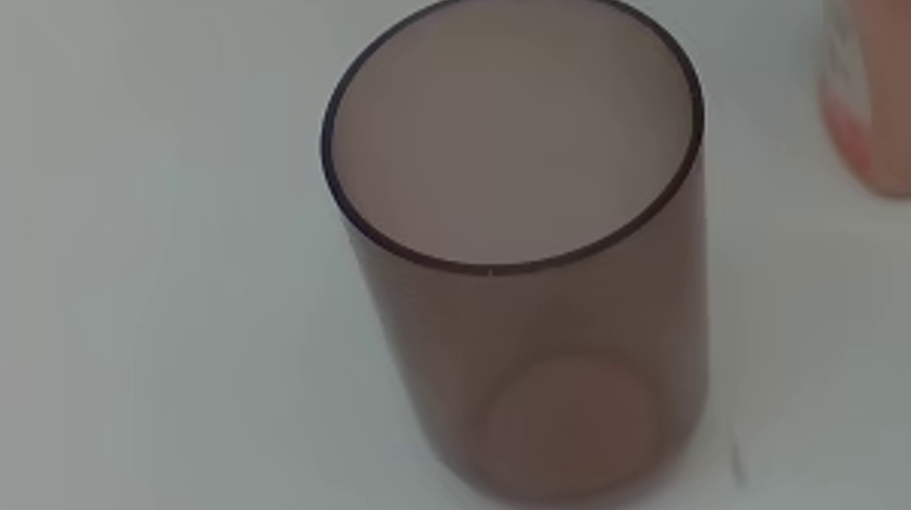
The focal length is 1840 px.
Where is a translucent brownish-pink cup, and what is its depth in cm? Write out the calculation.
Pixel: (514, 132)
Edge pixels: (355, 247), (704, 241)
Span in the image = √((704 − 355)² + (247 − 241)²) = 349 px
Real span ≈ 6.8 cm
Depth = focal length × real span / span in the image = 1840 × 6.8 / 349 = 35.9 cm
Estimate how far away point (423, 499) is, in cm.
41.4
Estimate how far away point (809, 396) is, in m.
0.426
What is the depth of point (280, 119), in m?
0.481
